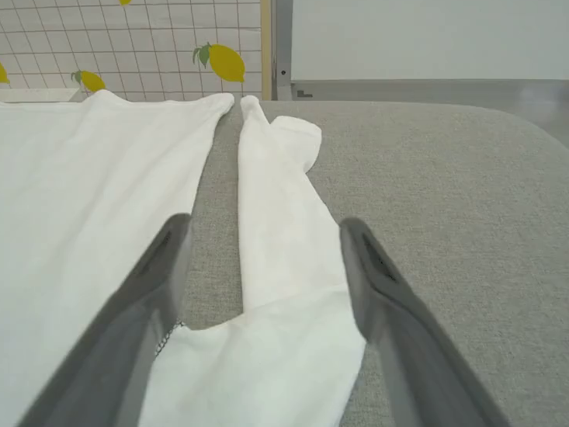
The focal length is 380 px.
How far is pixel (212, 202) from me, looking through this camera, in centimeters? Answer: ~28.7 centimeters
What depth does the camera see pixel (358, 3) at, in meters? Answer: ~0.952 meters
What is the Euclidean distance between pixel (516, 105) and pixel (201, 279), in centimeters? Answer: ~124.7 centimeters
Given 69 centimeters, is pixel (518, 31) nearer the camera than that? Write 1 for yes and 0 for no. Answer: 0
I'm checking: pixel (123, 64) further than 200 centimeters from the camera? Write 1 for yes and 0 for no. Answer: 0
